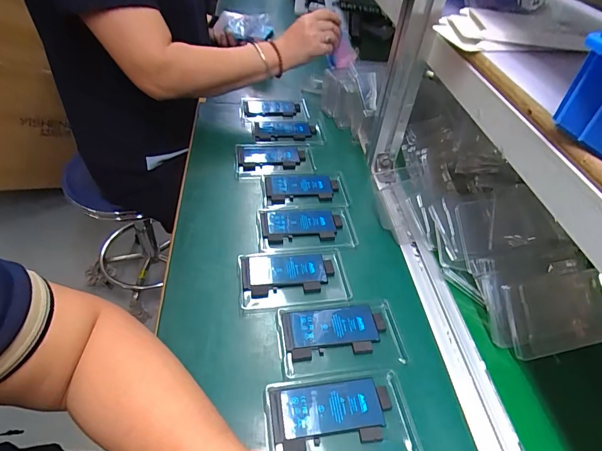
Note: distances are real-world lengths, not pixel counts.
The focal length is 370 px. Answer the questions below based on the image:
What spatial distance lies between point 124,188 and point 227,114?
30.3cm

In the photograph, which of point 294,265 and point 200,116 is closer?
point 294,265

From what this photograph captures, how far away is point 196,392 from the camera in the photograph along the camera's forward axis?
0.297 metres

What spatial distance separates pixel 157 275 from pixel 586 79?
119.1 centimetres

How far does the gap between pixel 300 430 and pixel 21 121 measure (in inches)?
54.04

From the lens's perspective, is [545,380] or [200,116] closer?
[545,380]

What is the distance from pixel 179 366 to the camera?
1.041 feet

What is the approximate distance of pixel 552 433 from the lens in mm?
393

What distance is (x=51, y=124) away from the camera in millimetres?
1241

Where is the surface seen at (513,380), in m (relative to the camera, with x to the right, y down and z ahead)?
(0.232, 0.170, 0.402)

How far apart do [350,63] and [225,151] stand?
0.921ft

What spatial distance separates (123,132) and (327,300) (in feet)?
1.813

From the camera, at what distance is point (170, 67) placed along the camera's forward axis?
0.583 metres

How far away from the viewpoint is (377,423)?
13.09 inches

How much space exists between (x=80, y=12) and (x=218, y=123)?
25.9 cm

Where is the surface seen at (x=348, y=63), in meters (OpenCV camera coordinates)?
(0.088, -0.301, 0.682)

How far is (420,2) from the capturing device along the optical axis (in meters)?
0.467

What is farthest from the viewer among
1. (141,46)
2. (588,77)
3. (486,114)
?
(141,46)

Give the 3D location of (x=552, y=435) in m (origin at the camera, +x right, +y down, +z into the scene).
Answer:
(0.268, 0.224, 0.392)

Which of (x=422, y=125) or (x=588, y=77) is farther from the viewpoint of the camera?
(x=422, y=125)

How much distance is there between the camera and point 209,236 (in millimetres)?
483

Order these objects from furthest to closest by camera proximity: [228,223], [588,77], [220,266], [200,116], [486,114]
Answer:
1. [200,116]
2. [228,223]
3. [220,266]
4. [486,114]
5. [588,77]

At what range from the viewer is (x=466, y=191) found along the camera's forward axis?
1.700 ft
